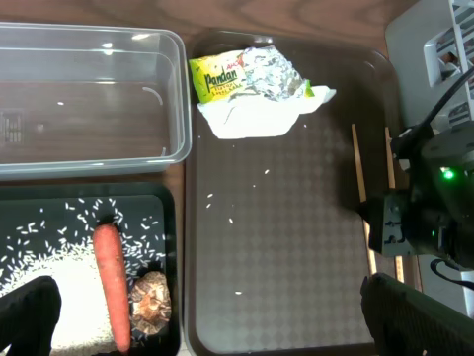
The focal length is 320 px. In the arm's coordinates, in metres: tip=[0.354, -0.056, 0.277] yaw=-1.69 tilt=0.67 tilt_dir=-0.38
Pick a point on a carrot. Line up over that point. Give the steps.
Carrot: pixel (107, 241)
Where the gripper would land: (159, 253)
Error right in the picture ≈ -0.056 m
Error up in the picture ≈ 0.012 m
Picture right, in the arm's axes = (cos(yaw), sin(yaw)) = (cos(-1.69), sin(-1.69)) = (-0.119, -0.993)
Picture up, in the arm's axes = (-sin(yaw), cos(yaw)) = (0.993, -0.119)
Move = error right * picture right + error up * picture up = -0.056 * (-0.119, -0.993) + 0.012 * (0.993, -0.119) = (0.019, 0.054) m
Goal = tip + move = (0.354, -0.056) + (0.019, 0.054) = (0.373, -0.002) m
Length of the move = sqrt(0.019^2 + 0.054^2) = 0.057 m
Lined up before the move (within 0.02 m)? 0.057 >= 0.02, so no
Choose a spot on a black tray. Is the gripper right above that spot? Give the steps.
Black tray: pixel (276, 263)
Where the gripper would land: (159, 253)
Error right in the picture ≈ 0.139 m
Error up in the picture ≈ -0.012 m
Picture right, in the arm's axes = (cos(yaw), sin(yaw)) = (cos(-1.69), sin(-1.69)) = (-0.119, -0.993)
Picture up, in the arm's axes = (-sin(yaw), cos(yaw)) = (0.993, -0.119)
Move = error right * picture right + error up * picture up = 0.139 * (-0.119, -0.993) + (-0.012) * (0.993, -0.119) = (-0.028, -0.137) m
Goal = tip + move = (0.354, -0.056) + (-0.028, -0.137) = (0.326, -0.193) m
Length of the move = sqrt((-0.028)^2 + (-0.137)^2) = 0.140 m
Lined up (within 0.02 m)? 0.140 >= 0.02, so no
